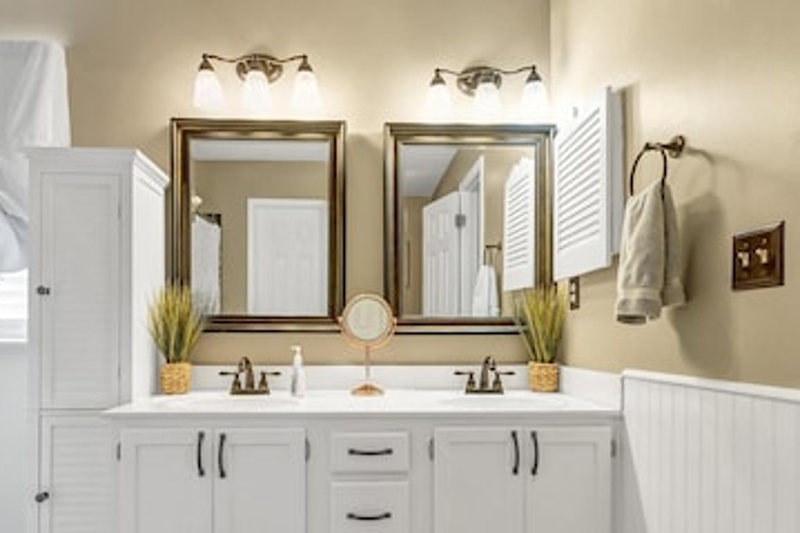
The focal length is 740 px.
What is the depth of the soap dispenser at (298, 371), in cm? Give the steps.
Edges: (298, 345), (298, 397)
Actual span ≈ 20.6 cm
Span in pixels = 397 − 345 = 52 px
Distance from the camera = focal length × actual span / span in pixels = 740 × 20.6 / 52 = 293.2 cm
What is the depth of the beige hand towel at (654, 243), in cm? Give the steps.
Edges: (650, 183), (650, 321)
Actual span ≈ 34.8 cm
Span in pixels = 321 − 183 = 138 px
Distance from the camera = focal length × actual span / span in pixels = 740 × 34.8 / 138 = 186.6 cm
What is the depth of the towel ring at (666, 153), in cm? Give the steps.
Edges: (673, 136), (632, 196)
Actual span ≈ 20.1 cm
Span in pixels = √((673 − 632)² + (196 − 136)²) = 73 px
Distance from the camera = focal length × actual span / span in pixels = 740 × 20.1 / 73 = 203.8 cm
